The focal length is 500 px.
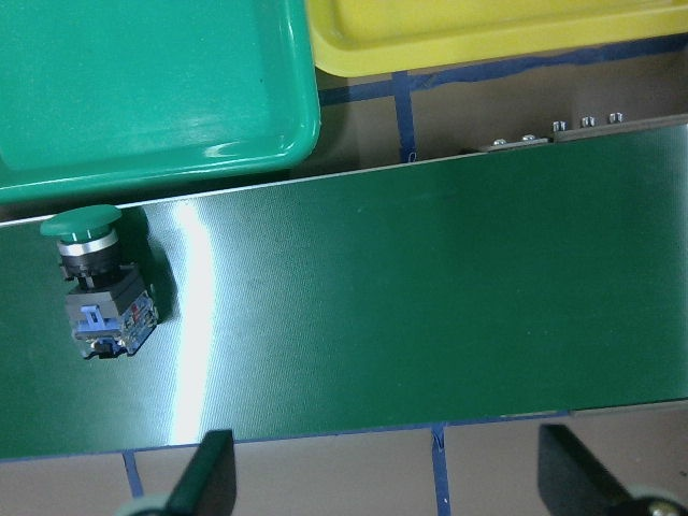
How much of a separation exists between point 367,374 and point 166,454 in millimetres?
206

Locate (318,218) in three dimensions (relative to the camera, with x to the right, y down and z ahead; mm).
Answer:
(-15, -21, 271)

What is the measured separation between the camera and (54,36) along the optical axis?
1.057 feet

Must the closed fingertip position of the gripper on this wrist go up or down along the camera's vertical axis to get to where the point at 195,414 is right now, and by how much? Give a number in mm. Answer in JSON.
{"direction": "down", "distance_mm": 37}

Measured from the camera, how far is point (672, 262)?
26.0 centimetres

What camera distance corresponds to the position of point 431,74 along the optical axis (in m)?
0.32

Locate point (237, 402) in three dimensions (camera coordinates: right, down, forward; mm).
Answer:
(-65, 86, 299)

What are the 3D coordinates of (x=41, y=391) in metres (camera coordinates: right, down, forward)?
(-0.189, 0.083, 0.309)

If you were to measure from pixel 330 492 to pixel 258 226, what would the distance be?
235mm

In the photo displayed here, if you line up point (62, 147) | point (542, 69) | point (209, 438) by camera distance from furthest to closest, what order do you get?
point (62, 147), point (542, 69), point (209, 438)

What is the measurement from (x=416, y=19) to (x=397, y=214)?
13.0cm

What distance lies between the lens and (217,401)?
0.30m

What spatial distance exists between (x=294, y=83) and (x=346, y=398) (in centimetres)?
18.8

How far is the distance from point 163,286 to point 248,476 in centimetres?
19.0

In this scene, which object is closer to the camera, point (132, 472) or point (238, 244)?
point (238, 244)

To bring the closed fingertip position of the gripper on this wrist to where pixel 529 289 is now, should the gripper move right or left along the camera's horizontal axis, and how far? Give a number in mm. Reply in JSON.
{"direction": "right", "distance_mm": 87}

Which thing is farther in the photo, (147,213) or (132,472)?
(132,472)

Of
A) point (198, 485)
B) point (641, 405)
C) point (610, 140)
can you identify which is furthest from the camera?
point (641, 405)

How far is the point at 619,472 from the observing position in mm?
369

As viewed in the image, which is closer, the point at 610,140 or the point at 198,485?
the point at 198,485

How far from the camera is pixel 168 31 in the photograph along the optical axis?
0.32 m

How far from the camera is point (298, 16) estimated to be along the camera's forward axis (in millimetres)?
282

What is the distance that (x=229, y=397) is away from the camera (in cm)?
29.9

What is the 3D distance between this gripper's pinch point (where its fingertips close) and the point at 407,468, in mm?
245

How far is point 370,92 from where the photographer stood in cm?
32.0

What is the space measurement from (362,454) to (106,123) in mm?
299

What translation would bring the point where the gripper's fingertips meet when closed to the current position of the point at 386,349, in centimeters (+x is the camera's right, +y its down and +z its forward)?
(1.1, -0.5, 12.4)
